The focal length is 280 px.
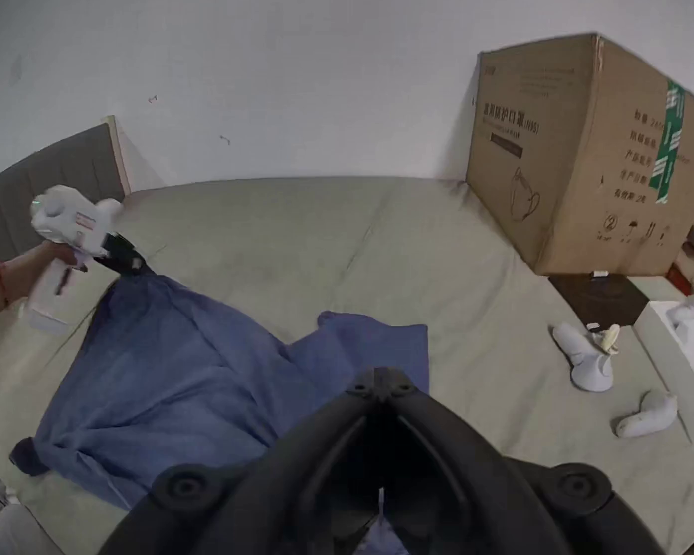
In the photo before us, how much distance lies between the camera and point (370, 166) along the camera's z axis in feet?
3.237

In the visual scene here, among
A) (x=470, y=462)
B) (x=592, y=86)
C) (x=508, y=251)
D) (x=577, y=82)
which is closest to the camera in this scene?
(x=470, y=462)

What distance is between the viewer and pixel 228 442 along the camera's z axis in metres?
0.272

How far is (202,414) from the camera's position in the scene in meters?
0.298

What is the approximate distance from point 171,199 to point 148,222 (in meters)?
0.201

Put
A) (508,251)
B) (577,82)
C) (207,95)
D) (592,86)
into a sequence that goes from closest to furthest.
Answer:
(592,86)
(577,82)
(508,251)
(207,95)

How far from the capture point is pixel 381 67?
2.513 ft

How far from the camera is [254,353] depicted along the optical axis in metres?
0.362

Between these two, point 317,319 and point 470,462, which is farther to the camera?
point 317,319

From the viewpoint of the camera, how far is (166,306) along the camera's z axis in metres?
0.442

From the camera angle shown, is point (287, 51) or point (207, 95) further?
point (207, 95)

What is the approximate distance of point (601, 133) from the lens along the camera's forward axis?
30.6 centimetres

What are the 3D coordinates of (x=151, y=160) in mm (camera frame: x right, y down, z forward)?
(-886, -490, 1002)

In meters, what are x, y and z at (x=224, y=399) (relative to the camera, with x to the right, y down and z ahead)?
(-0.155, 0.153, 0.316)

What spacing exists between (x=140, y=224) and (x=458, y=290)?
926 millimetres

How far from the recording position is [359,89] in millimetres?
820

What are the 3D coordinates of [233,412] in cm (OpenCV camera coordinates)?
(-13.8, 16.3, 30.2)

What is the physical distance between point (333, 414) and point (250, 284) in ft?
1.506

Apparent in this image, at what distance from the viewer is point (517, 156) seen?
1.852 feet

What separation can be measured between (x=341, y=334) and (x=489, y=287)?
289mm

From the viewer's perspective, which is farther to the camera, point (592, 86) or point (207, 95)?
point (207, 95)

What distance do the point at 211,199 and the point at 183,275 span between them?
437 mm

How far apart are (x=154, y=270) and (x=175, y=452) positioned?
433mm
